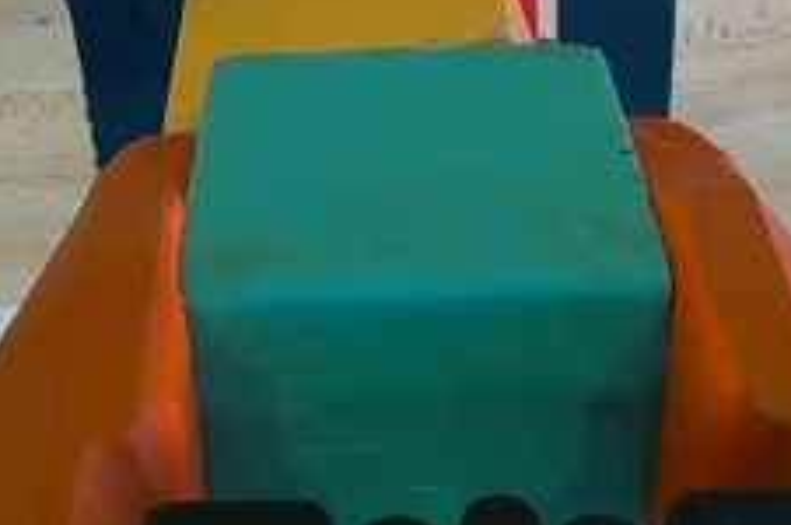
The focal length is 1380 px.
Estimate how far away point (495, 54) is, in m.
0.131
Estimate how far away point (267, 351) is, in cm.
11.3
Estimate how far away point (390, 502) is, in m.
0.122
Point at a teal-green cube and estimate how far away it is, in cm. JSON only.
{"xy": [421, 236], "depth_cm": 11.4}
